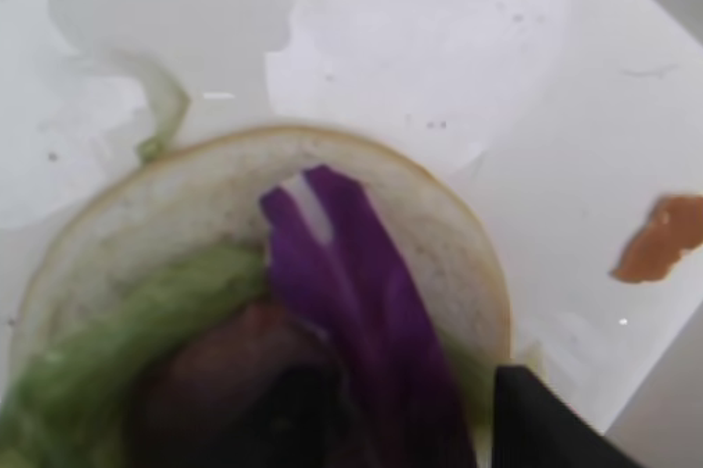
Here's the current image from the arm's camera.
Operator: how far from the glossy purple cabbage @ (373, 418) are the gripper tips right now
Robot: 0.5 inches
